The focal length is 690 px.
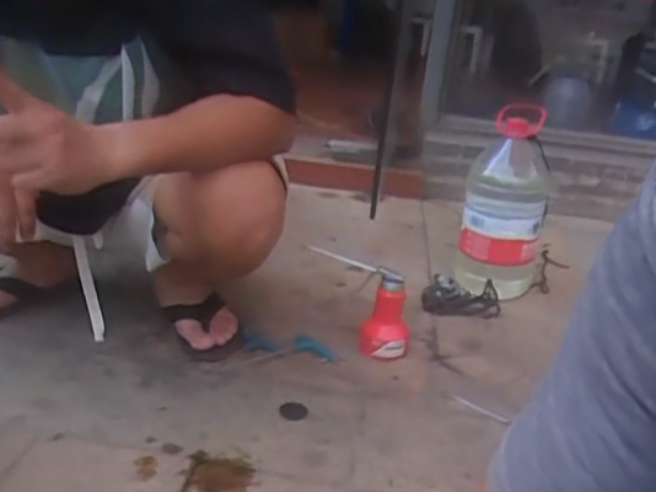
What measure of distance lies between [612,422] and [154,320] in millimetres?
906

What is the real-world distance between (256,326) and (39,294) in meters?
0.34

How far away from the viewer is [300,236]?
1.35 m

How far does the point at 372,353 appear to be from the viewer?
1073 mm

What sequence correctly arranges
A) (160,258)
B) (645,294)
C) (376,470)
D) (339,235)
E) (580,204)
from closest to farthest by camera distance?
(645,294), (376,470), (160,258), (339,235), (580,204)

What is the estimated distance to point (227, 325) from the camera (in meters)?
1.06

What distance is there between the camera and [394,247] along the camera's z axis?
5.070ft

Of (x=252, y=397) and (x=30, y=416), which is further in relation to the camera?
(x=252, y=397)

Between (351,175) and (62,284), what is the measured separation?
0.92m

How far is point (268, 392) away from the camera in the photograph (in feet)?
3.17

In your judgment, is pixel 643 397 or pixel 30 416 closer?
pixel 643 397

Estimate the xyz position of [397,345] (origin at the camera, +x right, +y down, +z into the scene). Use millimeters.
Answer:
(108, 153, 1075)

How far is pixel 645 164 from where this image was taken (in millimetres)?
1899

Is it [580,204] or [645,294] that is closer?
[645,294]

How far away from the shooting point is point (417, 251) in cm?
156.9

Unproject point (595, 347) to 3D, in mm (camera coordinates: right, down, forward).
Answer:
(111, 42, 288)

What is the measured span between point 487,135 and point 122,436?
1.40 meters

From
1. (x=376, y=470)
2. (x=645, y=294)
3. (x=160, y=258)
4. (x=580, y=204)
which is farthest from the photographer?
(x=580, y=204)

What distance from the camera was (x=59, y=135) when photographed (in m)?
0.58

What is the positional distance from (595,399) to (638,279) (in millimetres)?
55

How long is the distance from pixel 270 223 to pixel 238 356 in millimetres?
244

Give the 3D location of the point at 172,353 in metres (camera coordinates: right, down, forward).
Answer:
(-0.229, 0.158, 1.020)

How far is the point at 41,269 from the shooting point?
107.2 cm
